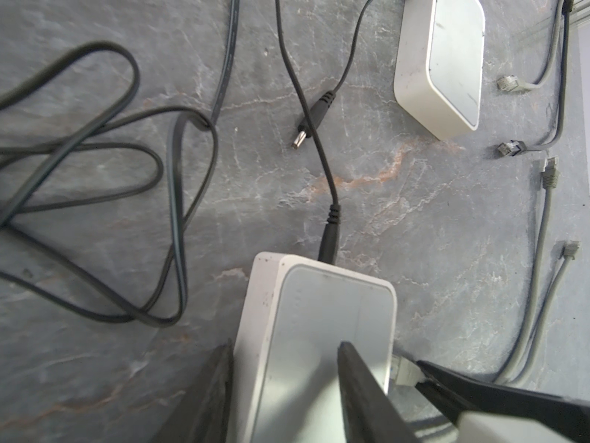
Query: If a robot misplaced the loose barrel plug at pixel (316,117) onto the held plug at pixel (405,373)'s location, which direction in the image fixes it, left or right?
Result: left
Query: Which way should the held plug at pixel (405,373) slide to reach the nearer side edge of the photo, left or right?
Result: right
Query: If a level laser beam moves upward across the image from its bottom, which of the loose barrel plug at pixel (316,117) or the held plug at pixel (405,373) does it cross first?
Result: the held plug
